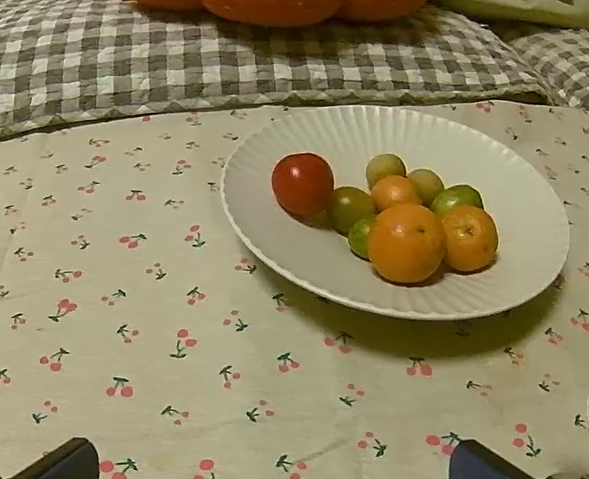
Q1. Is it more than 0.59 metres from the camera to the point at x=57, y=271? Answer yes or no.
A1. no

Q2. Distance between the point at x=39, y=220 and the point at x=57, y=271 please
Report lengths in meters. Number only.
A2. 0.058

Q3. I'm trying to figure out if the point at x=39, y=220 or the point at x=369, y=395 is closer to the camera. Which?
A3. point at x=369, y=395

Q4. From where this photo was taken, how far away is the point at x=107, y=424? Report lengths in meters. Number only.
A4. 0.233

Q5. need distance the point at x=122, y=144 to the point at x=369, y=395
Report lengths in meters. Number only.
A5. 0.289

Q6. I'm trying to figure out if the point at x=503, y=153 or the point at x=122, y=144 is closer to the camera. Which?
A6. point at x=503, y=153

